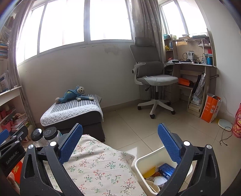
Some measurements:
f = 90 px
Tell me if the blue box @ <166, 171> is beyond 800 mm from the camera. Write 1 for yes and 0 for no.
0
depth of the yellow scrap @ <149, 173>
Roughly is fine.
390 mm
How far off is the white bin @ <150, 155> from whoever took this picture? Roughly is fine.
373 mm
